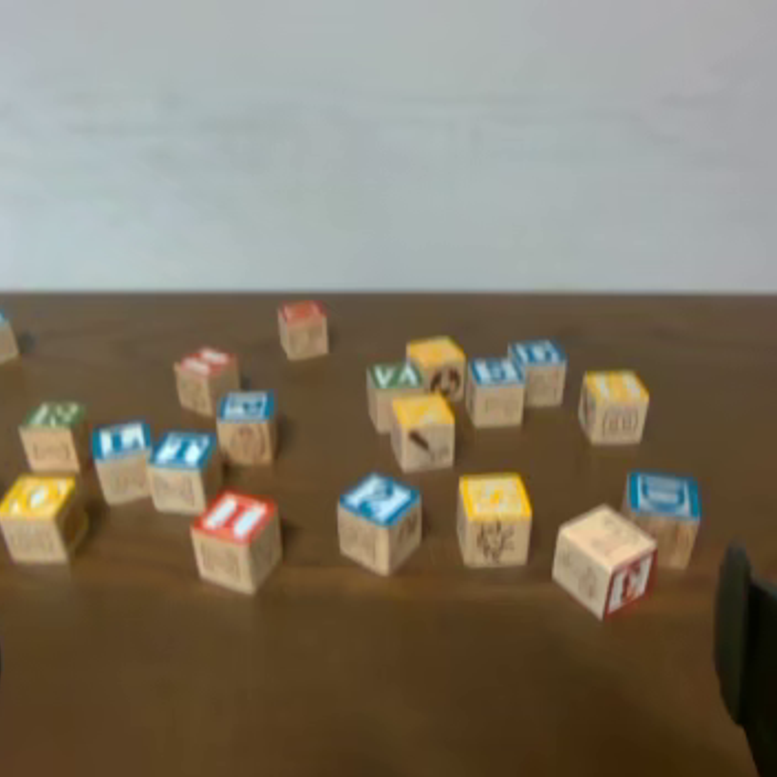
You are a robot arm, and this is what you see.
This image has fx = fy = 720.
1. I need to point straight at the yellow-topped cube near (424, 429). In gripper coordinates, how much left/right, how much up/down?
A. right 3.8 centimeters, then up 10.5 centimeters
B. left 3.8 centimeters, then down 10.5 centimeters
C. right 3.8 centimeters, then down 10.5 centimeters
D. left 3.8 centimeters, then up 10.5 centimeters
C
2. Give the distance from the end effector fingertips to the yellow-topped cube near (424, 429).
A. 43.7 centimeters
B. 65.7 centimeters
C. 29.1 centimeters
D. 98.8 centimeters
C
